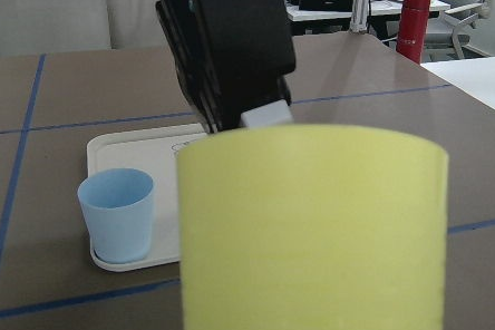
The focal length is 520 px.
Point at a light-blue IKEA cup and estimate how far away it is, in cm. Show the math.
Position in the image: (117, 195)
Opposite edges: (115, 168), (115, 263)
Span in pixels = 263 - 168 = 95 px
Physical span ≈ 10.0 cm
Distance from the camera = focal length · physical span / span in pixels = 520 · 10.0 / 95 = 54.7 cm
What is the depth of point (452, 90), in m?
1.005
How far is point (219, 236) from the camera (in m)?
0.128
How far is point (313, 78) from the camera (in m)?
1.054
